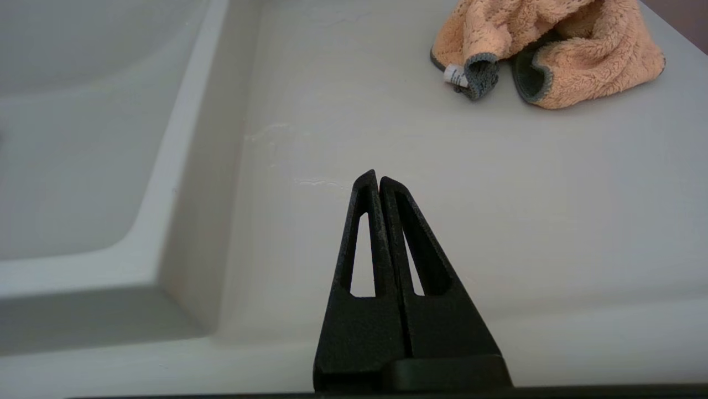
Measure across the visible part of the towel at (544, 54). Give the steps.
Physical span ~ 16.8 cm
Opposite edges: (431, 54), (662, 54)
Span in the image = 662 - 431 = 231 px
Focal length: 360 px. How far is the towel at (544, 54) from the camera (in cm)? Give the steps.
Distance = focal length * physical span / span in the image = 360 * 16.8 / 231 = 26.2 cm
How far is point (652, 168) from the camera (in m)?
0.23
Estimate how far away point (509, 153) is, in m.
0.24
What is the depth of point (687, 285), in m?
0.18
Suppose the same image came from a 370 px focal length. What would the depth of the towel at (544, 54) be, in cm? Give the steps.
Distance = focal length * physical span / span in the image = 370 * 16.8 / 231 = 26.9 cm
